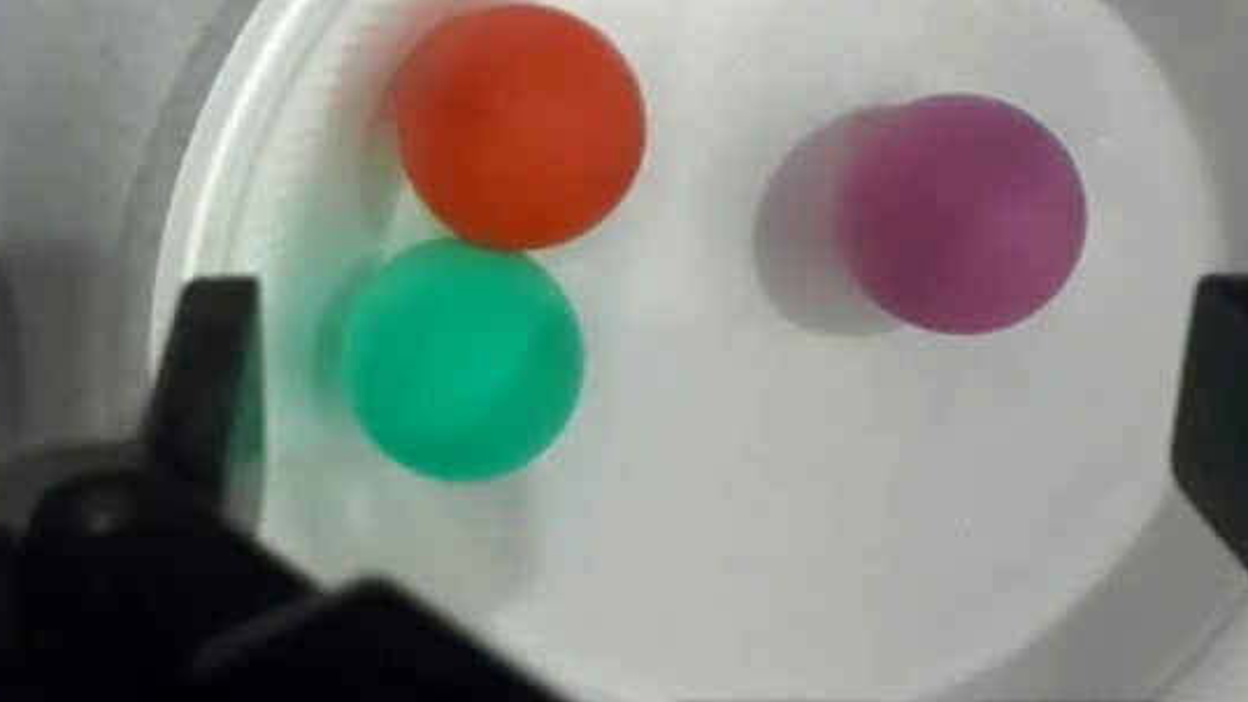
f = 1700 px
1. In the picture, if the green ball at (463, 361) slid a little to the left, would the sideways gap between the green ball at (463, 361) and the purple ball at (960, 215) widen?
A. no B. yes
B. yes
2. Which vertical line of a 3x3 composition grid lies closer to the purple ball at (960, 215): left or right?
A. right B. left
A. right
